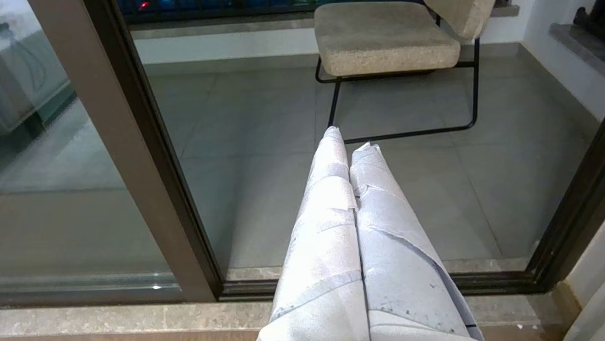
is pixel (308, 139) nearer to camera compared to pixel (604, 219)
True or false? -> false
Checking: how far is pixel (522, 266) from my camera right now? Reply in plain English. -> Pixel (522, 266) appears at a camera distance of 1.15 metres.
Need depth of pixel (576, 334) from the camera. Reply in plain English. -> The camera sees pixel (576, 334) at a depth of 0.87 metres.
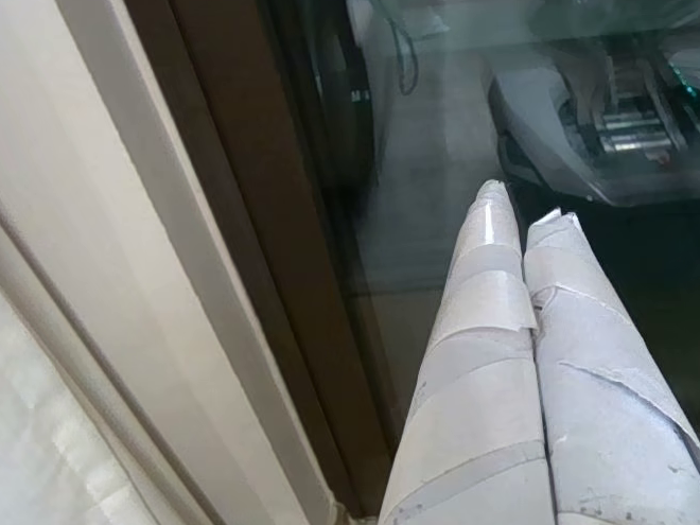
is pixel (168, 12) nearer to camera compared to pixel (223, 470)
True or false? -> true
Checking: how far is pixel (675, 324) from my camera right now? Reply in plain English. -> Pixel (675, 324) appears at a camera distance of 0.81 metres.
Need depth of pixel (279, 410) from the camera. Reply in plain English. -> The camera sees pixel (279, 410) at a depth of 0.87 metres.
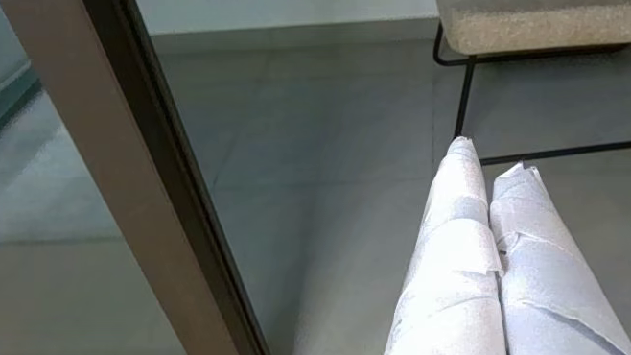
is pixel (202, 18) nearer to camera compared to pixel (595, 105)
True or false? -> false
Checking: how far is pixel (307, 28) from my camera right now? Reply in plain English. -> Pixel (307, 28) appears at a camera distance of 2.37 metres.
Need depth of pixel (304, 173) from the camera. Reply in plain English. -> The camera sees pixel (304, 173) at a depth of 1.74 metres.
